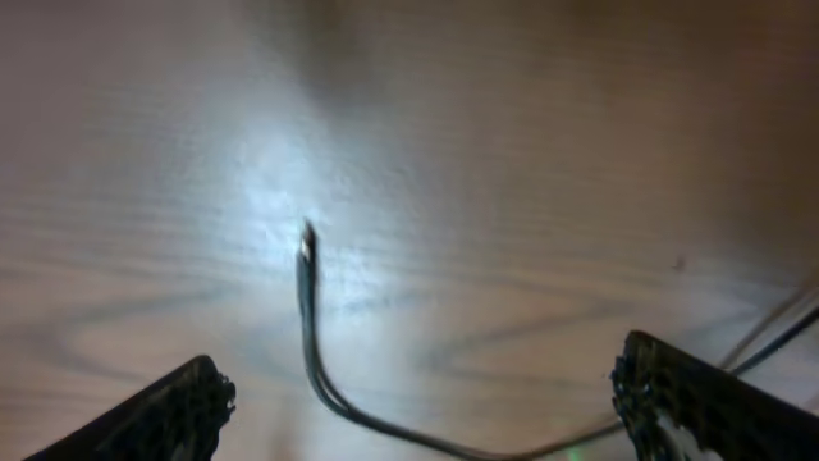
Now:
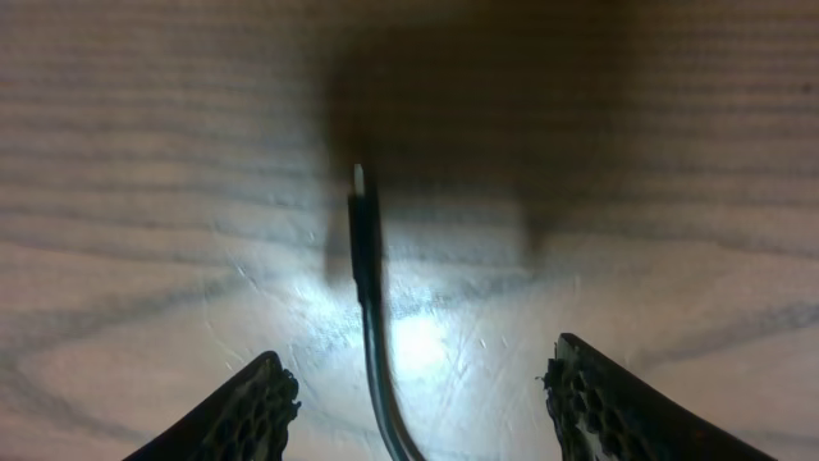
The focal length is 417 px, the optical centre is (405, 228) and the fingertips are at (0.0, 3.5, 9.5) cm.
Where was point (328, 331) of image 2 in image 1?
[282, 319]
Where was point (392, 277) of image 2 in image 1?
[324, 293]
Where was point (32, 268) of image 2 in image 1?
[67, 278]
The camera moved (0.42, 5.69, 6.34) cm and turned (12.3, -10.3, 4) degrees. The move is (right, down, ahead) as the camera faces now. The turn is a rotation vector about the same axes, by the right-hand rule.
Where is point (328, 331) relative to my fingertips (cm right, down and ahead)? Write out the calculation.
Same point in image 1: (282, 319)
Lens distortion: small
Corrected for the turn = (282, 319) rotated by (-12.3, 10.3, -4) degrees = (364, 420)
Disparity in y = 420 - 331 = 89 px
Pixels from centre = 420 - 228 = 192 px
Depth = (focal length × move down - pixels from centre × move ahead) / disparity = (417 × 5.69 - 192 × 6.34) / 89 = (2372.73 - 1217.28) / 89 = 1155.45 / 89 = 13.0 cm
Right of the camera = (x - centre x) × depth / focal length = (328 - 405) × 13.0 / 417 = -2.4 cm
Down from the camera = (y - centre y) × depth / focal length = (331 - 228) × 13.0 / 417 = 3.2 cm
From the fingertips = (right, down, depth) - fingertips = (-2.4, 3.2, 13.0) - (0.0, 3.5, 9.5) = (-2.4, -0.3, 3.5) cm
Would the fingertips close on that exact spot? no
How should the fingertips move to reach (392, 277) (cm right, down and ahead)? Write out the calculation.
Same point in image 1: (324, 293)
Lens distortion: small
Corrected for the turn = (324, 293) rotated by (-12.3, 10.3, -4) degrees = (406, 391)
Disparity in y = 391 - 277 = 114 px
Pixels from centre = 391 - 228 = 163 px
Depth = (focal length × move down - pixels from centre × move ahead) / disparity = (417 × 5.69 - 163 × 6.34) / 114 = (2372.73 - 1033.42) / 114 = 1339.31 / 114 = 11.7 cm
Right of the camera = (x - centre x) × depth / focal length = (392 - 405) × 11.7 / 417 = -0.4 cm
Down from the camera = (y - centre y) × depth / focal length = (277 - 228) × 11.7 / 417 = 1.4 cm
From the fingertips = (right, down, depth) - fingertips = (-0.4, 1.4, 11.7) - (0.0, 3.5, 9.5) = (-0.4, -2.1, 2.2) cm
Would the fingertips close on that exact spot? no
